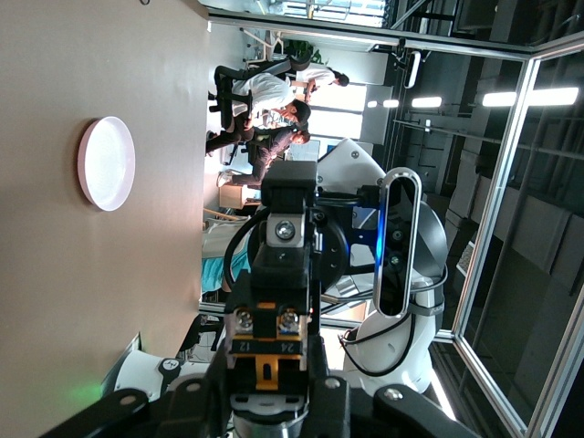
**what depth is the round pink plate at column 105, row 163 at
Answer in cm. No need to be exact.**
69 centimetres

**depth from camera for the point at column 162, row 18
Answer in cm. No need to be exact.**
89 centimetres

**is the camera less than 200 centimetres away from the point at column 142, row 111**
yes

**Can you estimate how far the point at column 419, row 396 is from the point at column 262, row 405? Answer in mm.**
55 millimetres

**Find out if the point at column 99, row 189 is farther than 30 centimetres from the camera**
yes

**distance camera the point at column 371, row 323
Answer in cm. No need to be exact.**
58 centimetres

